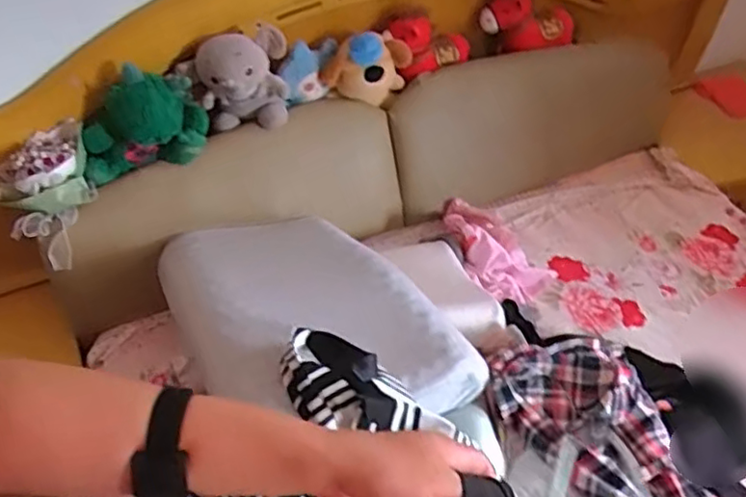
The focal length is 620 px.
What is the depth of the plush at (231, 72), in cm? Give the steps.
Edge pixels: (175, 69), (272, 69)
True span ≈ 18.8 cm
Span in the image = 272 - 175 = 97 px
Depth = focal length · true span / span in the image = 620 · 18.8 / 97 = 120.2 cm
